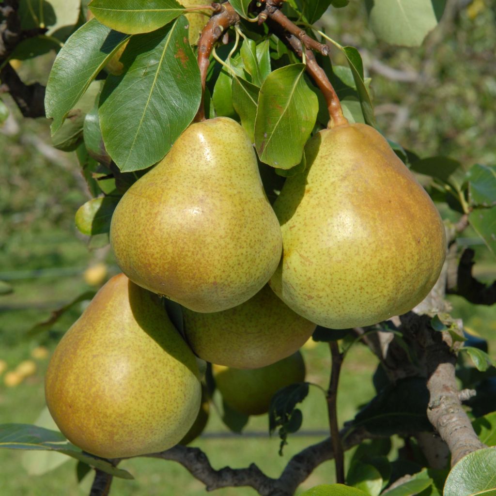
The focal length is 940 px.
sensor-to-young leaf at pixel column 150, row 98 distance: 458 mm
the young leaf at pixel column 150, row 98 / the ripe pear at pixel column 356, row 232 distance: 120 mm
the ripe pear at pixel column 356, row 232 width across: 78 mm
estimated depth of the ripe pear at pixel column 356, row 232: 443 mm
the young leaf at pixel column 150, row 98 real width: 46 mm
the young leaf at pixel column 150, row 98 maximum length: 81 mm
